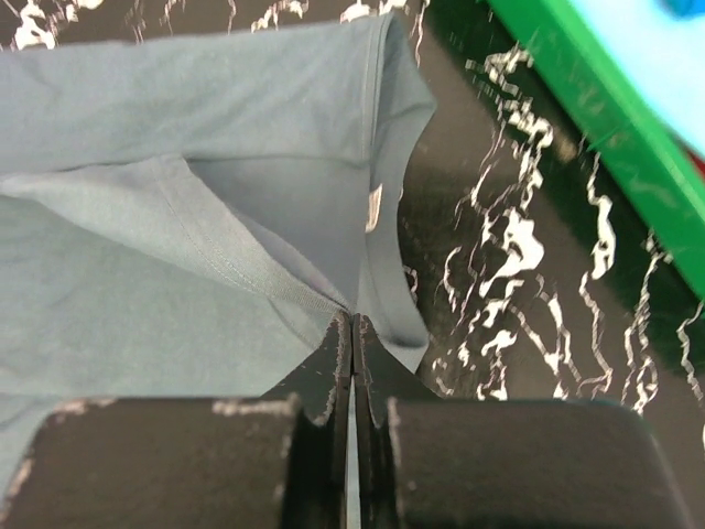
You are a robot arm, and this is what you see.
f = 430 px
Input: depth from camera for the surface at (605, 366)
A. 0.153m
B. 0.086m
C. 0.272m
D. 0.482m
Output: C
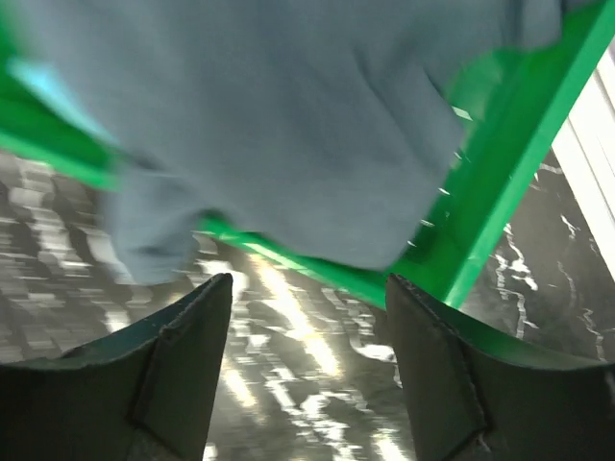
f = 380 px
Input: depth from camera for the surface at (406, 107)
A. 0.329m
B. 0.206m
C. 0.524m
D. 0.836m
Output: B
